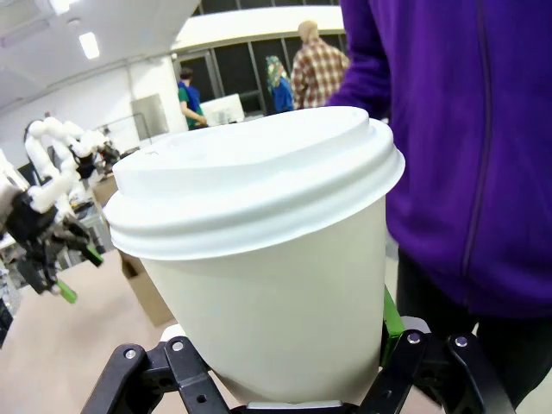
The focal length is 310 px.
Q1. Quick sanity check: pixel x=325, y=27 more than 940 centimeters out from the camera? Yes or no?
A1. no

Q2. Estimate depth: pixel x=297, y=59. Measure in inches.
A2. 88.3

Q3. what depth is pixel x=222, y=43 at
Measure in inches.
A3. 226.0

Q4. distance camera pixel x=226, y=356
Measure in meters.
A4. 0.082

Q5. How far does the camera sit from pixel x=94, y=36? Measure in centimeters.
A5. 317.9

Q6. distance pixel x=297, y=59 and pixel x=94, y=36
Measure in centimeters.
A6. 294.4

